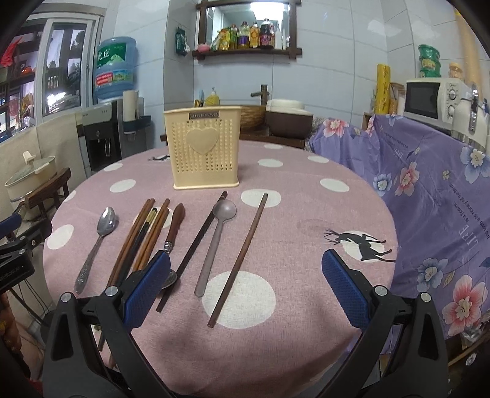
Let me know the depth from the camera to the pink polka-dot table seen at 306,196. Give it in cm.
34.1 cm
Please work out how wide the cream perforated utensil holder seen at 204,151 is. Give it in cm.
12.7 cm
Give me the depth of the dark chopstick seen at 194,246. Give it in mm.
220 mm
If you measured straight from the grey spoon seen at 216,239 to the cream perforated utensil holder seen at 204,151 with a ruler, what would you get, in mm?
169 mm
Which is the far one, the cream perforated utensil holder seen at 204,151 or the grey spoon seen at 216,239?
The cream perforated utensil holder
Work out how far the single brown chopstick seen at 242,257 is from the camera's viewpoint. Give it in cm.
20.6 cm
